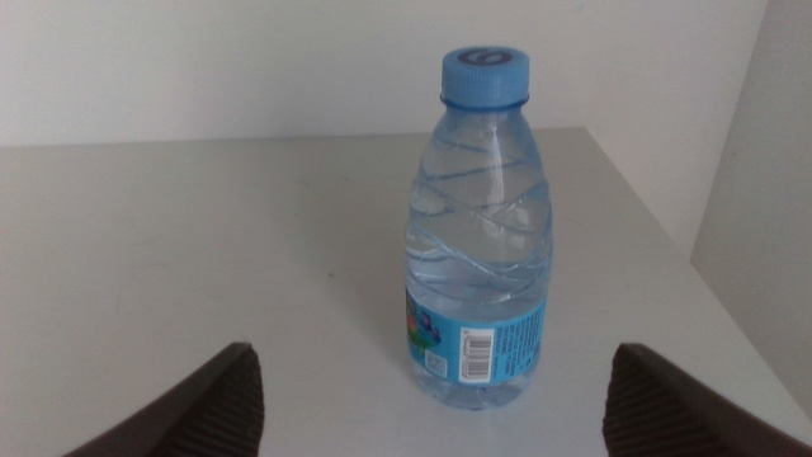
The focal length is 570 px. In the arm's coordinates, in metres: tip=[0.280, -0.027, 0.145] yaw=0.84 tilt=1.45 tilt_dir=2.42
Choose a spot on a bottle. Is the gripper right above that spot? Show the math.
Bottle: pixel (480, 211)
Going straight down, the gripper lands: below the picture
Error right in the picture ~ 0.021 m
Error up in the picture ~ 0.101 m
Picture right, in the arm's axes = (cos(yaw), sin(yaw)) = (cos(0.84), sin(0.84)) = (0.667, 0.745)
Picture up, in the arm's axes = (-sin(yaw), cos(yaw)) = (-0.745, 0.667)
Move = error right * picture right + error up * picture up = 0.021 * (0.667, 0.745) + 0.101 * (-0.745, 0.667) = (-0.061, 0.083) m
Target = tip + move = (0.280, -0.027) + (-0.061, 0.083) = (0.219, 0.056) m
Length of the move = sqrt((-0.061)**2 + 0.083**2) = 0.103 m
Lined up (within 0.02 m)? 0.103 >= 0.02, so no
